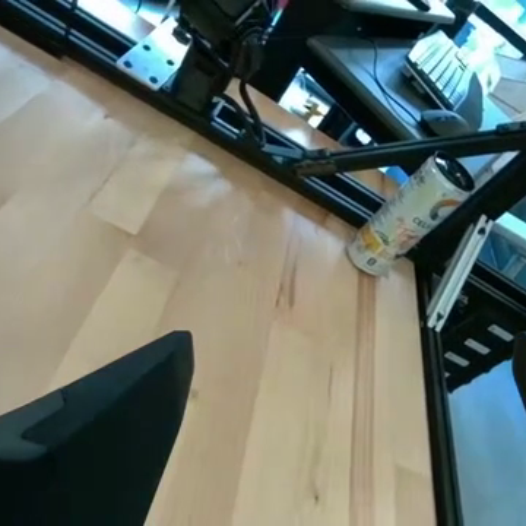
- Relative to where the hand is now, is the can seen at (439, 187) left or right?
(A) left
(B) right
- (B) right
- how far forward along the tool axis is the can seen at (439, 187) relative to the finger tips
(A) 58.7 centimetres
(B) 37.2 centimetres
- (B) 37.2 centimetres
